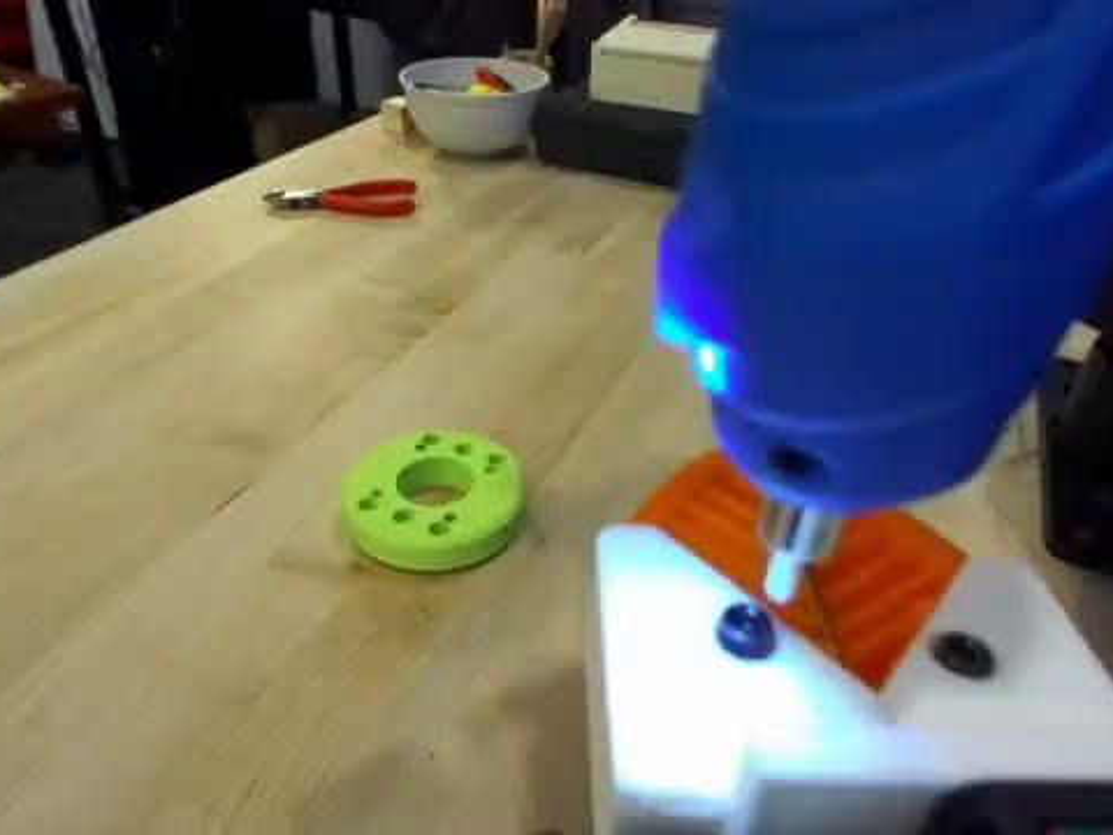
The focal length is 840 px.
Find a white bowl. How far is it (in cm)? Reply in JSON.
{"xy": [474, 124], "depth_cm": 82.2}
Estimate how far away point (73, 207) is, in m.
3.028
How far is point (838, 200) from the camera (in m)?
0.072
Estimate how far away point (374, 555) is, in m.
0.388
